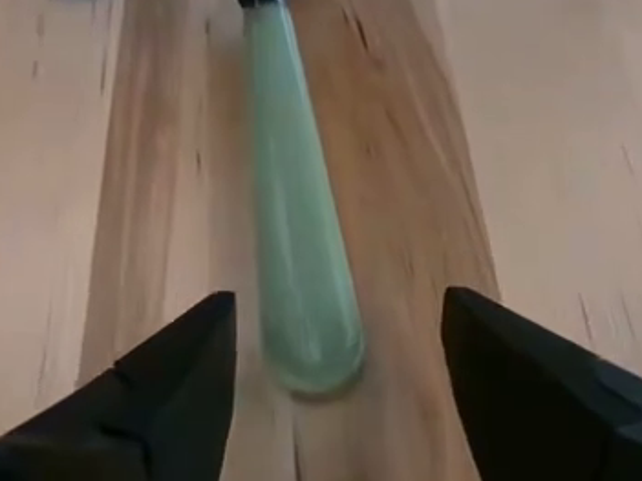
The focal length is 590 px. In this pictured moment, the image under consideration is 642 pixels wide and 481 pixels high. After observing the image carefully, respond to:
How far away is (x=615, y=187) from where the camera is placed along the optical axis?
0.136 m

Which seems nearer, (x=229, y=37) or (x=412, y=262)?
(x=412, y=262)

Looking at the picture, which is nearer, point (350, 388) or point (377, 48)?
point (350, 388)

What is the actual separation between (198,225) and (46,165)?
0.146ft

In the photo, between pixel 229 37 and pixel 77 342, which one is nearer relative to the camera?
pixel 77 342

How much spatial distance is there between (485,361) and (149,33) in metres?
0.128

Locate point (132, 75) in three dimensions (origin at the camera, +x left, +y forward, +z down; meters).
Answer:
(0.051, 0.156, -0.045)

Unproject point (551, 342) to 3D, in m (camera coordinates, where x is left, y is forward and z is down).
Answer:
(-0.031, 0.083, 0.014)

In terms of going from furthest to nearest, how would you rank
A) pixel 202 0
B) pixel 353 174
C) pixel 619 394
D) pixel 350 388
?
1. pixel 202 0
2. pixel 353 174
3. pixel 350 388
4. pixel 619 394

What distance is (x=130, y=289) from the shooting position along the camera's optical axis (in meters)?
0.131

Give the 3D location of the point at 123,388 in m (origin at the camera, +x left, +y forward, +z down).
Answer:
(0.023, 0.067, 0.017)

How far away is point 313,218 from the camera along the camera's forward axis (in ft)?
0.433

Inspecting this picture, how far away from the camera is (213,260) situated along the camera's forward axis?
13.3 cm

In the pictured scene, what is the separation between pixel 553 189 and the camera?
0.137m

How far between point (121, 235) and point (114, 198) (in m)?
0.010

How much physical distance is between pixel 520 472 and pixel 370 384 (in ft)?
0.141

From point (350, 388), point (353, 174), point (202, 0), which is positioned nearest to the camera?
point (350, 388)

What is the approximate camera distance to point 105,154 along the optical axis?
146mm

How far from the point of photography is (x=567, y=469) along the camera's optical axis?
0.229 feet

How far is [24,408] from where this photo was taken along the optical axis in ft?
0.396

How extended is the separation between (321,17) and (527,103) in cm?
6.0

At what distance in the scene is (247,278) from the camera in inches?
5.15

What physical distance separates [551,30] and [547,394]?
11.6cm
